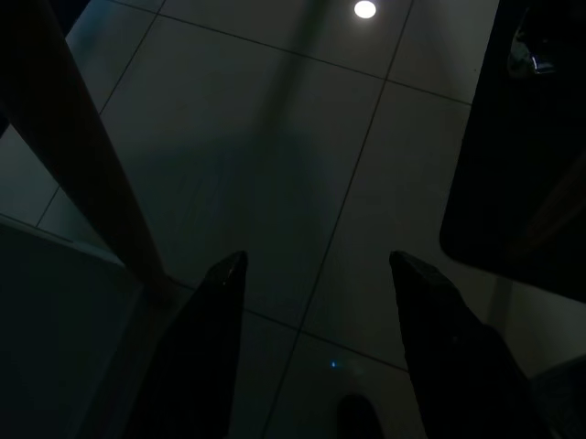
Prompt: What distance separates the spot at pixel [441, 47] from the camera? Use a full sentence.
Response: The spot at pixel [441, 47] has a depth from the camera of 0.867 m.

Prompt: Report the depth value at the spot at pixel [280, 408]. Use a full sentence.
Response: Measured from the camera, the spot at pixel [280, 408] is 0.647 m away.

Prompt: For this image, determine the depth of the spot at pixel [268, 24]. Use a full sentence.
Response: Seen from the camera, the spot at pixel [268, 24] lies at a depth of 0.887 m.

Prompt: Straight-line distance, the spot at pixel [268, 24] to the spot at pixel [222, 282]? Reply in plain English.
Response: Straight-line distance, the spot at pixel [268, 24] to the spot at pixel [222, 282]: 0.946 m.

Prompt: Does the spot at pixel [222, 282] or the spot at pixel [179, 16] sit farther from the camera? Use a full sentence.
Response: Of the spot at pixel [222, 282] and the spot at pixel [179, 16], the one with the larger depth is the spot at pixel [179, 16].

